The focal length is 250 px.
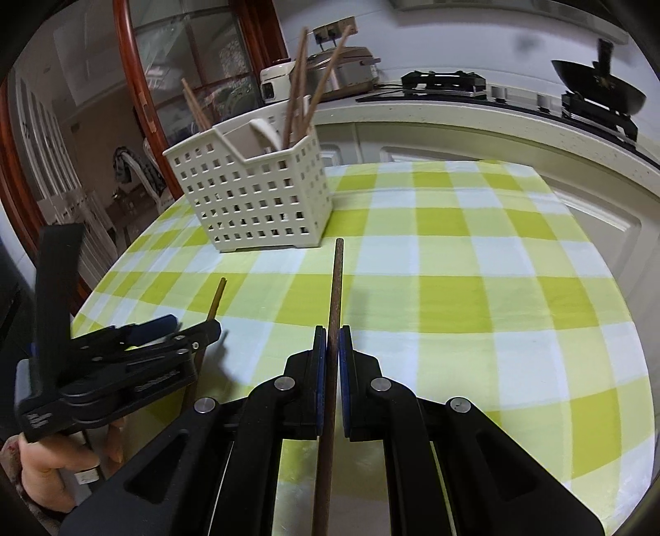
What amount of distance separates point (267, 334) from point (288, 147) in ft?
0.609

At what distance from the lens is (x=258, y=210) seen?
244 millimetres

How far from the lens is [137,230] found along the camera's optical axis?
3.020m

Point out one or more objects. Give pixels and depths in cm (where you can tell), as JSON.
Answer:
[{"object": "black wok", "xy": [598, 95]}, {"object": "rice cooker", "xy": [347, 70], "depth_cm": 67.7}, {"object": "white spoon", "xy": [268, 132], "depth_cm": 23.9}, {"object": "kitchen counter", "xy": [454, 116], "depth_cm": 35.1}]

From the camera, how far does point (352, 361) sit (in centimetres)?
9.3

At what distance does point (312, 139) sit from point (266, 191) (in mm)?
73

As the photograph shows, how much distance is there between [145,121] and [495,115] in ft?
4.217

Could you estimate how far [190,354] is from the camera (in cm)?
12.8

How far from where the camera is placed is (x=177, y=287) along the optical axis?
0.274 m

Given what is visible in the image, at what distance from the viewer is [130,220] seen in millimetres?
3538

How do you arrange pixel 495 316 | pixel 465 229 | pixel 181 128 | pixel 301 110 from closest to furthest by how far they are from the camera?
pixel 495 316 < pixel 301 110 < pixel 465 229 < pixel 181 128

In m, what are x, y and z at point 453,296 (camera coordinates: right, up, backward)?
(0.095, -0.019, -0.184)

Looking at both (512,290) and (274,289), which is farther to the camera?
(274,289)

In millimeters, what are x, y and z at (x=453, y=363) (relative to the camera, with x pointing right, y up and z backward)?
(80, -59, -145)

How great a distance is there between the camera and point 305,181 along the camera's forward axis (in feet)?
0.728

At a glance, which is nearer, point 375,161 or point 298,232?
point 298,232

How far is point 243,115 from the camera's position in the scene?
0.241 metres

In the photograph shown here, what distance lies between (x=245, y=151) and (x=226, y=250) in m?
0.124
